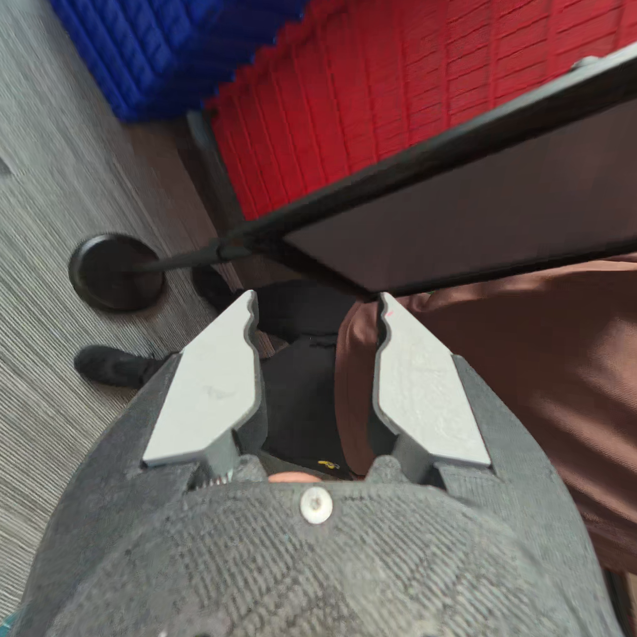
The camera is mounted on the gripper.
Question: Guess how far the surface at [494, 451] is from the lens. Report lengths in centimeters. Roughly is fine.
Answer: 6 cm

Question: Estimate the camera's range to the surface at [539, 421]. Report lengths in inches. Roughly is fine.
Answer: 9 in

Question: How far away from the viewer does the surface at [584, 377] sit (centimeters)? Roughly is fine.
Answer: 19 cm

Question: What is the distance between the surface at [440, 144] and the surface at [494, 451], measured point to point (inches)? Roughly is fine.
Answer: 5 in

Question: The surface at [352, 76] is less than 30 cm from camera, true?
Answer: no

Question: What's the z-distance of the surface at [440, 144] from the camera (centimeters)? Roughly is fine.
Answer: 13 cm

